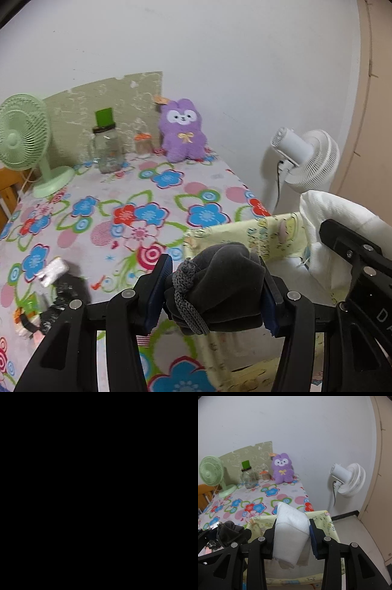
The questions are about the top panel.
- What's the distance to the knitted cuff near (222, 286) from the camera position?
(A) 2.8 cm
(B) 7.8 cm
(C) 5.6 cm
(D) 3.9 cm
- (B)
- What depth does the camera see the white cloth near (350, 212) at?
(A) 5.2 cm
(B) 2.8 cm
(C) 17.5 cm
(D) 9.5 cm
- (D)
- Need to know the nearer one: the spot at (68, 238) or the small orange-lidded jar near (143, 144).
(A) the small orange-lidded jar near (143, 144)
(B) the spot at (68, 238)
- (B)
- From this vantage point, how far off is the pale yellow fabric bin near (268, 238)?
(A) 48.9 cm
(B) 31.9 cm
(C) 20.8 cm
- (C)
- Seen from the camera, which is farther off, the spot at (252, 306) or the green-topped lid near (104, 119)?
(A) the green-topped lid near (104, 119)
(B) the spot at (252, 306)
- (A)
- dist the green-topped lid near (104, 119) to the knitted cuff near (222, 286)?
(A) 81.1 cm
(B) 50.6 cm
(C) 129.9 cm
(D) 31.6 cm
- (B)
